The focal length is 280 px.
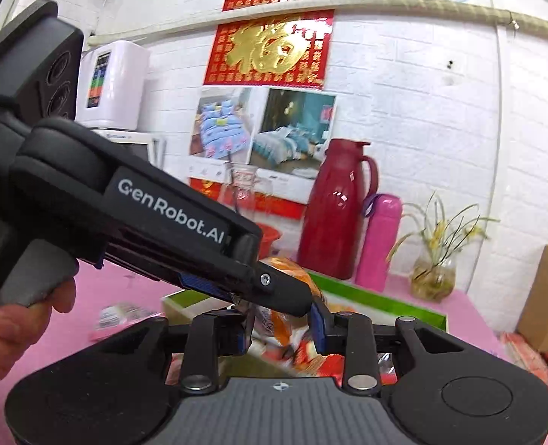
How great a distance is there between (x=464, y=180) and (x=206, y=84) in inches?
29.71

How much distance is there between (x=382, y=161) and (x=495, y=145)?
1.017 ft

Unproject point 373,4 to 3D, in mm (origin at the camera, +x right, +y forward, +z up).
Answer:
(252, 538, 571)

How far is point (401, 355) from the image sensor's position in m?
0.075

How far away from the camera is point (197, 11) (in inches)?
28.96

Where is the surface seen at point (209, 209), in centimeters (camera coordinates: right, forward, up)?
(-1.8, 8.0, 0.4)

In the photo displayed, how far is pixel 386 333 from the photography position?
8.5 centimetres

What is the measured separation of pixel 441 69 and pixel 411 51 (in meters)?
0.089

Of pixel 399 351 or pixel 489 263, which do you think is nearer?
pixel 399 351

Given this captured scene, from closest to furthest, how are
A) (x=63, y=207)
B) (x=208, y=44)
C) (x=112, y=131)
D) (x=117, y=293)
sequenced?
(x=63, y=207)
(x=117, y=293)
(x=112, y=131)
(x=208, y=44)

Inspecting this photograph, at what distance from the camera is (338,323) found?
9.7 centimetres

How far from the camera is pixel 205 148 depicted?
2.527 feet

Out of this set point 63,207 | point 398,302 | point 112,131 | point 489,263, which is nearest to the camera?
point 63,207

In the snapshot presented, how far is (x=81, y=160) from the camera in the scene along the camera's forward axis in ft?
0.206

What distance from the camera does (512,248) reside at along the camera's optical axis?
0.528 metres

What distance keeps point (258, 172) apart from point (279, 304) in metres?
0.632

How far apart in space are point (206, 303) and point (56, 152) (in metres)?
0.292

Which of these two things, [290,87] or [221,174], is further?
[221,174]

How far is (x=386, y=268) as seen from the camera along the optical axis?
513 mm

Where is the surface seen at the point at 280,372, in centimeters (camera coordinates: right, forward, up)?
(0.4, 19.1, -11.2)

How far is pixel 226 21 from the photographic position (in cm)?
69.9

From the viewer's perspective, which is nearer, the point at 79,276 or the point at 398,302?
the point at 398,302

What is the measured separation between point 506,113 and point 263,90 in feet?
2.117
